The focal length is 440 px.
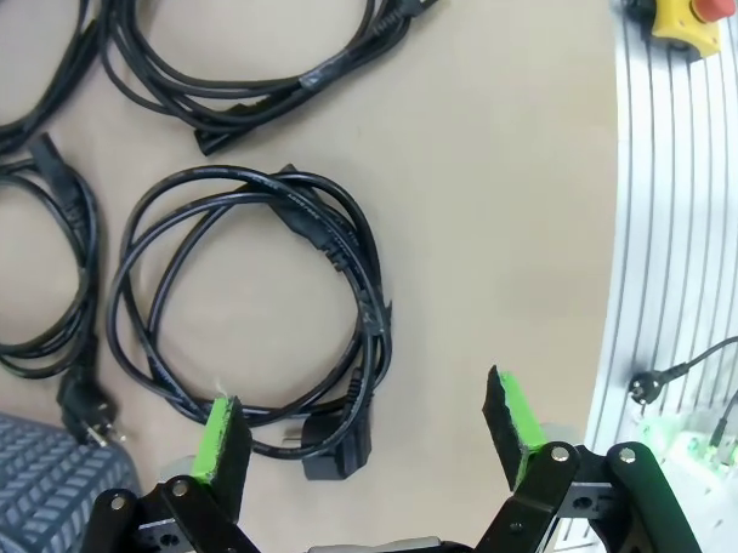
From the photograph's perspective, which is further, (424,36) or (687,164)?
(687,164)

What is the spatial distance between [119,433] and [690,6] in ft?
2.032

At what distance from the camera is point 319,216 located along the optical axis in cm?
21.0

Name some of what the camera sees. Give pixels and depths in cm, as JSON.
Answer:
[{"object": "plug", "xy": [338, 442], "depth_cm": 21.7}]

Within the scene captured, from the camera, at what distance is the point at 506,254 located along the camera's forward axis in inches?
9.45

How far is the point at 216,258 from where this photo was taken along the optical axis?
236 mm

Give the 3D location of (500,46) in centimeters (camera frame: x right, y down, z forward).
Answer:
(7.6, -13.3, 22.3)

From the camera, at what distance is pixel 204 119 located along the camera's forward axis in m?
0.207

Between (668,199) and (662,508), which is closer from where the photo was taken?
(662,508)

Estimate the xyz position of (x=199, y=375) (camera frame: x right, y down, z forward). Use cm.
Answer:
(-10.1, 5.8, 24.5)

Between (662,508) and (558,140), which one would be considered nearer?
(662,508)

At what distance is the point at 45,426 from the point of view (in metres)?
0.244

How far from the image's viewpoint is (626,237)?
385mm

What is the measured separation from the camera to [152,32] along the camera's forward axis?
0.708 ft

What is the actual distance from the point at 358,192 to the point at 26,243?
0.737 ft

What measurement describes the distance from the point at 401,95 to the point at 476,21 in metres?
0.067

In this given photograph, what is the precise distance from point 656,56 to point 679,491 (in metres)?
0.478

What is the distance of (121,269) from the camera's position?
0.692 feet
